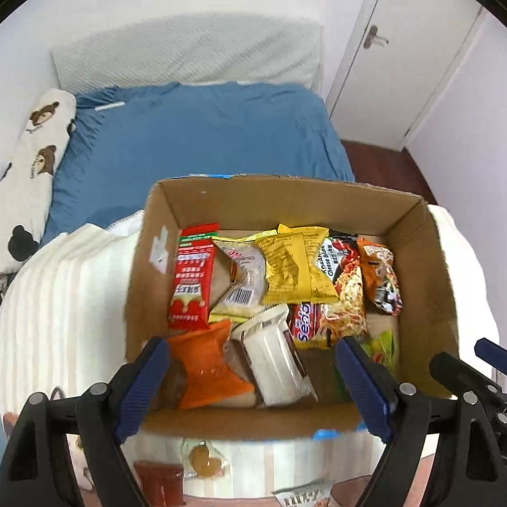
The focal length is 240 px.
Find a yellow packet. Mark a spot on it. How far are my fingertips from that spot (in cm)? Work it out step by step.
Where the fingertips would meet: at (248, 332), depth ≈ 13.1 cm
Yellow packet: at (283, 250), depth ≈ 26.7 cm
Forward = object depth - fingertip depth = 26.7 - 13.1 = 13.6 cm
Right of the fingertips ≈ 3.8 cm
Down from the fingertips ≈ -5.5 cm
Total distance = sqrt(forward^2 + right^2 + down^2) = sqrt(13.6^2 + 3.8^2 + (-5.5)^2) = 15.2 cm
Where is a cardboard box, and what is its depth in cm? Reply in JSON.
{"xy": [252, 202], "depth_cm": 28.2}
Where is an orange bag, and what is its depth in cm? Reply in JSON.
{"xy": [213, 382], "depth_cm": 23.8}
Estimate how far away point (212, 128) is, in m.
1.073
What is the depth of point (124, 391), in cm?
6.8
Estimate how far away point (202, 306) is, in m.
0.280
